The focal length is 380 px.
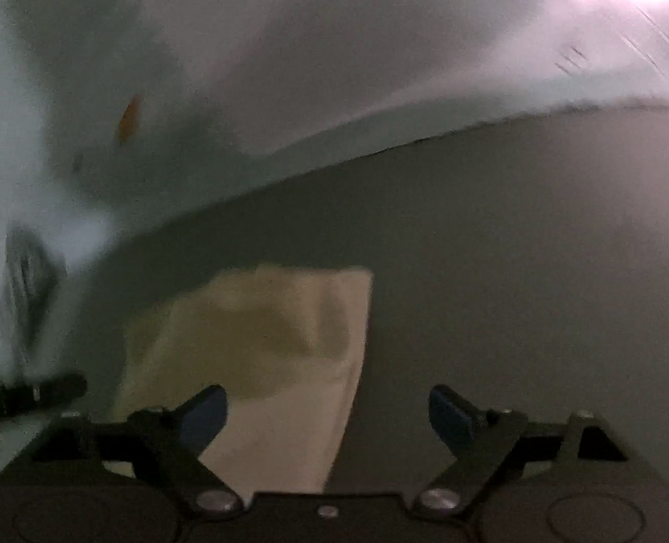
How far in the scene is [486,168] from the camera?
0.255 metres

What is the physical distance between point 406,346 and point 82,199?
49.4 cm

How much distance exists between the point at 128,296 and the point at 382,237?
1.064ft

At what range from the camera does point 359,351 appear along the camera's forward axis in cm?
20.2

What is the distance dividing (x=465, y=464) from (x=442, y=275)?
0.534 ft

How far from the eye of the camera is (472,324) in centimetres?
19.1

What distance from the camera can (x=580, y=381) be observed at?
144mm

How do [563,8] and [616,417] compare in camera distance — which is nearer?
[616,417]

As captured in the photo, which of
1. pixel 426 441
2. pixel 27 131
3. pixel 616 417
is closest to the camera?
pixel 616 417

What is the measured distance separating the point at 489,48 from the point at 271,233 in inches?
10.32

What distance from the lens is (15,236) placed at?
0.531 metres

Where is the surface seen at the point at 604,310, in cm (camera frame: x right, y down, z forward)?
(13.6, 1.8, 15.6)

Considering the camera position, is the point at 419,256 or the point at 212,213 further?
the point at 212,213

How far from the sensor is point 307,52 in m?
0.304

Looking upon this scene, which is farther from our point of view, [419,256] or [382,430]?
[419,256]

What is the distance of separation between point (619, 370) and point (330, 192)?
0.849ft

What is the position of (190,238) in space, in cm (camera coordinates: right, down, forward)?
(-16.3, -3.9, 41.1)

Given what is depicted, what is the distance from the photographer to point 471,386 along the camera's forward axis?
171mm

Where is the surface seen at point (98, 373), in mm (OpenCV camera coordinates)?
(-263, 111, 354)

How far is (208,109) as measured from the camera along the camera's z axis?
0.348 m

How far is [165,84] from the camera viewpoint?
0.323 meters

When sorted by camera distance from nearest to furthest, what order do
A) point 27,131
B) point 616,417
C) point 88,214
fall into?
1. point 616,417
2. point 27,131
3. point 88,214

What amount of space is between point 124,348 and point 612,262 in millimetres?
425
